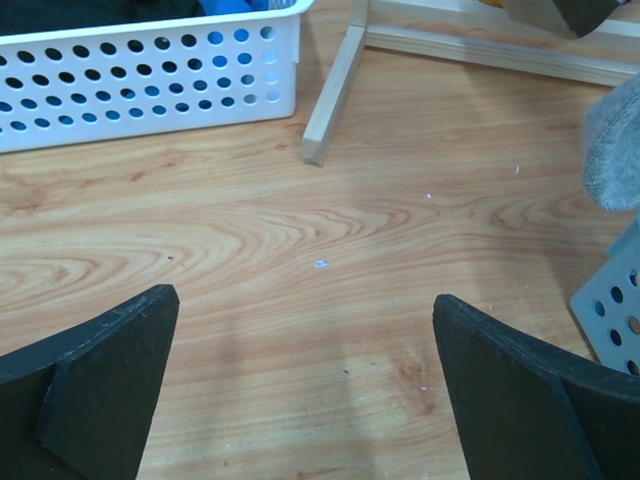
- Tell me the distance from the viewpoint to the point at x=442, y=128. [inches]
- about 12.1 inches
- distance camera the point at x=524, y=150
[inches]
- about 11.7 inches
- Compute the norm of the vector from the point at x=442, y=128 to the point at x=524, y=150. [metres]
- about 0.055 metres
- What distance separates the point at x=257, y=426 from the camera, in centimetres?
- about 20.1 centimetres
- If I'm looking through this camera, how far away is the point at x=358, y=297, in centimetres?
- about 23.7 centimetres
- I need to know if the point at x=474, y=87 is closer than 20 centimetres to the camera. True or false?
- false
